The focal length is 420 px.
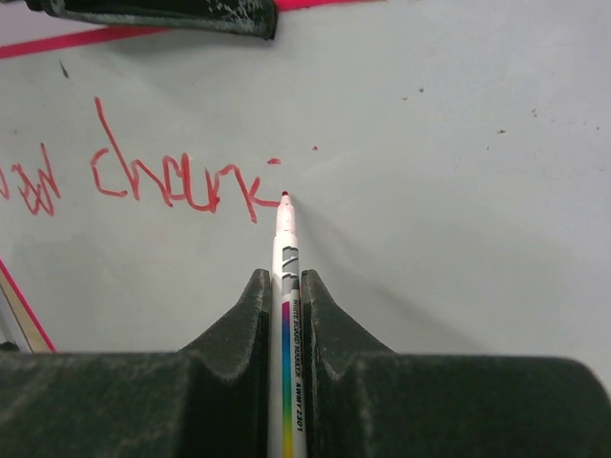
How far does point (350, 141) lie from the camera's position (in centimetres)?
17.7

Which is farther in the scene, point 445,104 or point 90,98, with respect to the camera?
point 90,98

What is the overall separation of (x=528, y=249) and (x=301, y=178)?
0.10m

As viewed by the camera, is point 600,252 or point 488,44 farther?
point 600,252

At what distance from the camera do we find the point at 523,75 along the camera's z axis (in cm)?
14.7

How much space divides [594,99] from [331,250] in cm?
12.1

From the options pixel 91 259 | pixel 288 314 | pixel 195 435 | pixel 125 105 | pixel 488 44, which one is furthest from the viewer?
pixel 91 259

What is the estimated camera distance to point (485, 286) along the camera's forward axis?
193 mm

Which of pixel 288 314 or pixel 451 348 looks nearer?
pixel 288 314

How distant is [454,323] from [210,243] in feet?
0.45

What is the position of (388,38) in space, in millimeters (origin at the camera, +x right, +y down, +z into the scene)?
(30, -70, 153)

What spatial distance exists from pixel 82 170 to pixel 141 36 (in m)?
0.09

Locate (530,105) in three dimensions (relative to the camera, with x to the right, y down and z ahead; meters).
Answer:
(0.081, -0.044, 0.151)

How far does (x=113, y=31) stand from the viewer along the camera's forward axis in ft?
0.60

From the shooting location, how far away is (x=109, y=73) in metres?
0.19

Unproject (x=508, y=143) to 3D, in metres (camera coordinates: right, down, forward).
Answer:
(0.077, -0.032, 0.159)

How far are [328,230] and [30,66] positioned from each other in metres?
0.17

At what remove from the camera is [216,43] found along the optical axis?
0.17 meters

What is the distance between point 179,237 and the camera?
23.6cm

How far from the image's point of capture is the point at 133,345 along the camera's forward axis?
307 mm

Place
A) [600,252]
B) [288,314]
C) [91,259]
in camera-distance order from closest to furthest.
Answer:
[288,314], [600,252], [91,259]

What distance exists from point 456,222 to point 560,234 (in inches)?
1.58

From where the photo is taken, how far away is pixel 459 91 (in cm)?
15.5
